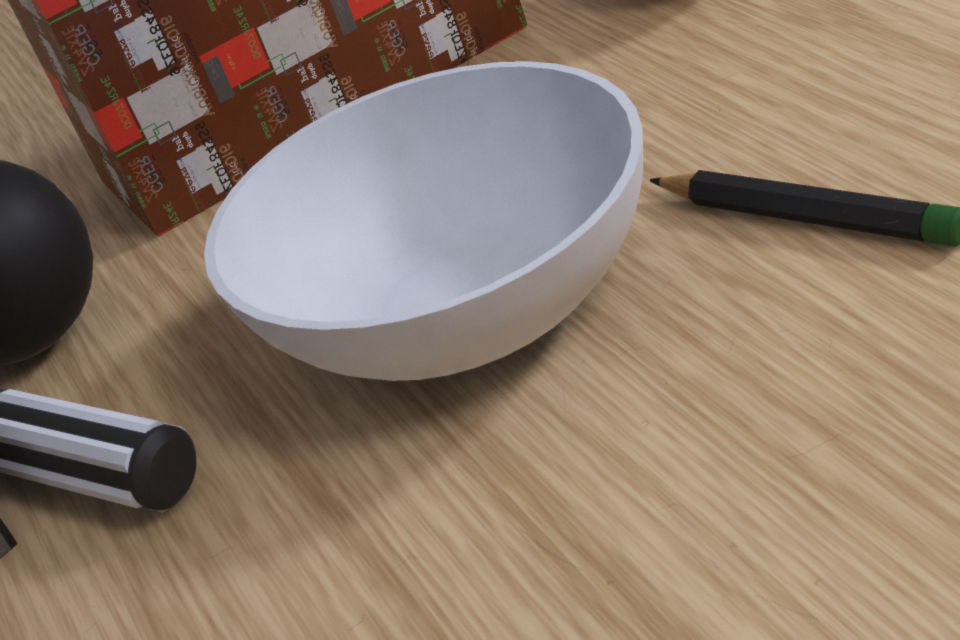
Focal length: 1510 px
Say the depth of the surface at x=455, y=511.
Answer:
380 mm
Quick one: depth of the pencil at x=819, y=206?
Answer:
423 mm
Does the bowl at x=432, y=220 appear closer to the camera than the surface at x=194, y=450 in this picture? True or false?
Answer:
false
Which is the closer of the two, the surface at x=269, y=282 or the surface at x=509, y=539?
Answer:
the surface at x=509, y=539
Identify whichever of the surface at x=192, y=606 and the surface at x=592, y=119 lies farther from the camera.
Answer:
the surface at x=592, y=119
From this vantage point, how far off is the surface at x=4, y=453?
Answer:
429 mm
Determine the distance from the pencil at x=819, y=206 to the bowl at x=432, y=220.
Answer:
123 mm
